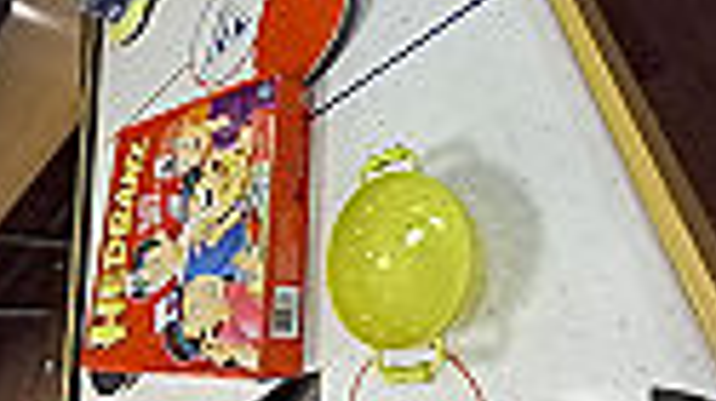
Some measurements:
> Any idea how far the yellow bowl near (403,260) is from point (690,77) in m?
0.858
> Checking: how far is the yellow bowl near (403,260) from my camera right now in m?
0.371
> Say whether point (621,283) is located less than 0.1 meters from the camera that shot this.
no
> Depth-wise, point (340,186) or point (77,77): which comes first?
point (340,186)
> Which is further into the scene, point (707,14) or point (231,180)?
point (707,14)
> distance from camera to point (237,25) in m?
0.637
